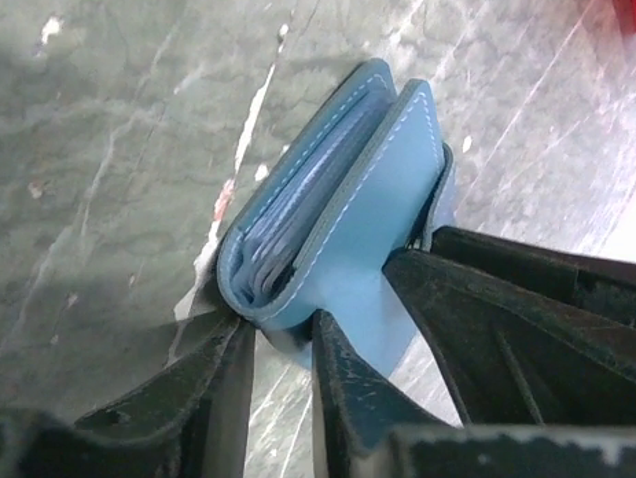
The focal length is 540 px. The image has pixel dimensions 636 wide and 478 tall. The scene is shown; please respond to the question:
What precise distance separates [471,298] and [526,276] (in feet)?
0.064

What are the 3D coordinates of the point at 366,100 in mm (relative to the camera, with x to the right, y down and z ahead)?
(13, -36, 143)

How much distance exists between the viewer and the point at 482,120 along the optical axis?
21.6cm

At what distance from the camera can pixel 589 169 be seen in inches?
15.40

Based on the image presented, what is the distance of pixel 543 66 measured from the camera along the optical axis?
0.240 metres

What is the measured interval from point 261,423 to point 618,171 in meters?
0.428

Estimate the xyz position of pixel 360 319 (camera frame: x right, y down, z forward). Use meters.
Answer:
(0.013, 0.025, 0.168)

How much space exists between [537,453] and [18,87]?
0.281 ft

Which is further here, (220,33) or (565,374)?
(565,374)

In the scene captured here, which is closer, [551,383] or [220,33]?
[220,33]

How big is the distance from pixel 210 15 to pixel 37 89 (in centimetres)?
3.6

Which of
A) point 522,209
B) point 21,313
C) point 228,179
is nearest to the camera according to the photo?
point 21,313

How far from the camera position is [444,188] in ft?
0.548

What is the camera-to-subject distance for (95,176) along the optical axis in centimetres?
9.8

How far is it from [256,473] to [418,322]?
9.1 centimetres

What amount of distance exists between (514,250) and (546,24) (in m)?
0.118

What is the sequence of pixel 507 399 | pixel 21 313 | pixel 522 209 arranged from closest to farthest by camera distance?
pixel 21 313, pixel 507 399, pixel 522 209

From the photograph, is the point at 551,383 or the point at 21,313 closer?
the point at 21,313

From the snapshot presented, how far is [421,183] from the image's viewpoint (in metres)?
0.157

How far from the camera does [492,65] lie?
7.96 inches

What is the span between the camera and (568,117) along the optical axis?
300 millimetres

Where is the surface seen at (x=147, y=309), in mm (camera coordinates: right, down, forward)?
(-39, 16, 123)

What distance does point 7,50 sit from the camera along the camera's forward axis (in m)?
0.079
